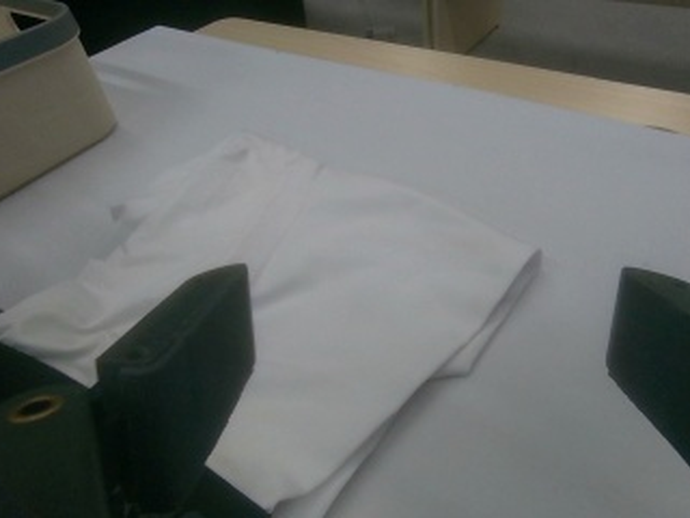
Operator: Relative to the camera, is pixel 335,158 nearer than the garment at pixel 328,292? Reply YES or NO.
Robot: NO
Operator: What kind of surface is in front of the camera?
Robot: It is a flat, pale white or greyish tabletop with a light wood-coloured strip along its far side.
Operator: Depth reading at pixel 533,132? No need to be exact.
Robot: roughly 32 cm
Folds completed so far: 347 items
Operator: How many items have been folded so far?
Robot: 347 items
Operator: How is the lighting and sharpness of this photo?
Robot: Dim, slightly blurry and grainy
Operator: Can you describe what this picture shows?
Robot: A white piece of clothing or fabric lies on a pale table between two dark gripper fingers, with part of a beige container with a grey-blue rim at the upper left.
